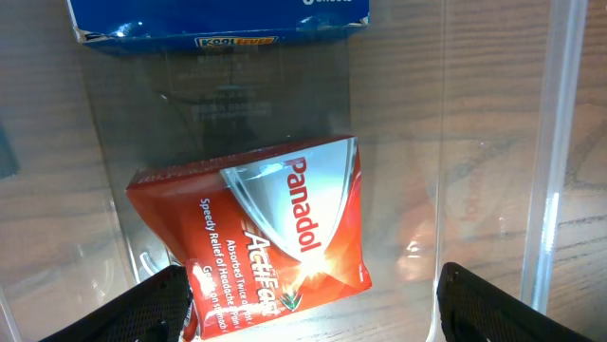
> Along the gripper's pointing direction, how far is the fingertip plane from the container at pixel 448,85?
approximately 99mm
> For alignment with the red packet at pixel 251,213, would you move the gripper left or right?
left
> Should the hand be moved left or right to match up with the container at pixel 448,85?
right
> Would moving the gripper 60mm in its pointing direction leave it still before the red packet at pixel 251,213? Yes or no?
no
